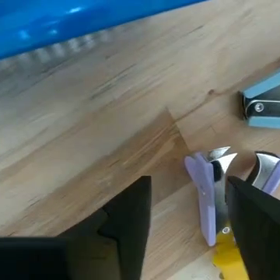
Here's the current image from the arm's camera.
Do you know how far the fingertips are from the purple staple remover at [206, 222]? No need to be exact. 1 inch, roughly.
